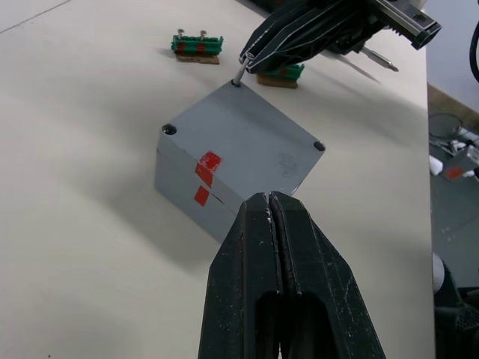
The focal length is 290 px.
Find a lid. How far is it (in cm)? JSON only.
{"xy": [248, 138], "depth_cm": 16.9}
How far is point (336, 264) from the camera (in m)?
0.07
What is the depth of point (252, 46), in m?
0.17
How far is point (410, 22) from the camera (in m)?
0.16
